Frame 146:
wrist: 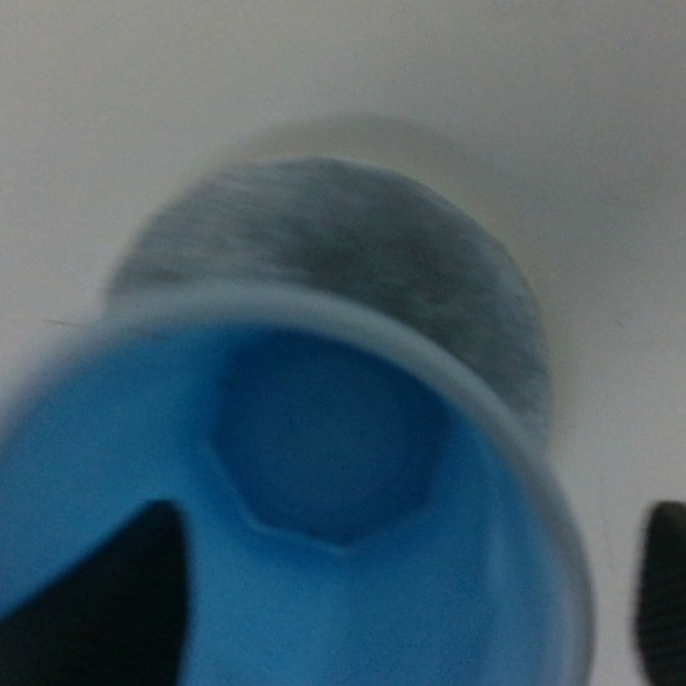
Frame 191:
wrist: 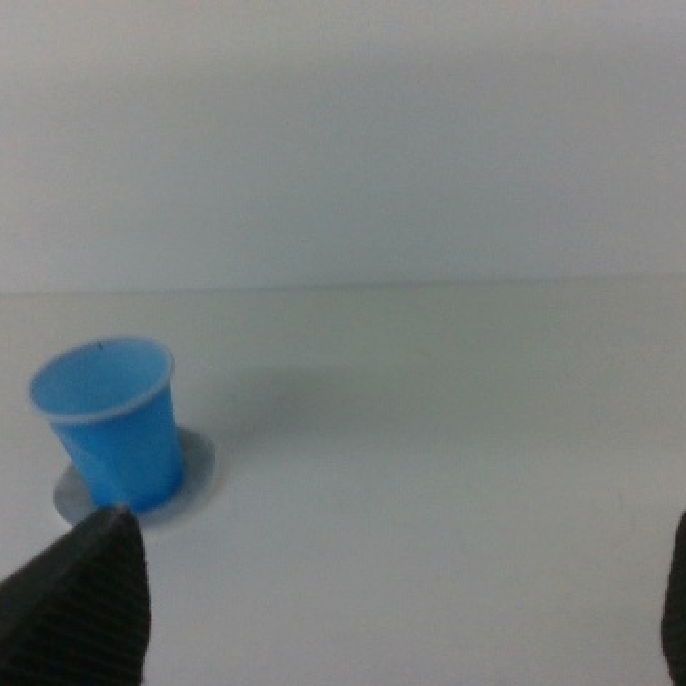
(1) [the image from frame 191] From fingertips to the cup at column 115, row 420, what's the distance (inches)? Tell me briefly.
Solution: Something like 11.9 in.
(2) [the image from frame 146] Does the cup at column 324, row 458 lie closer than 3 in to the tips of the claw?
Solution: yes
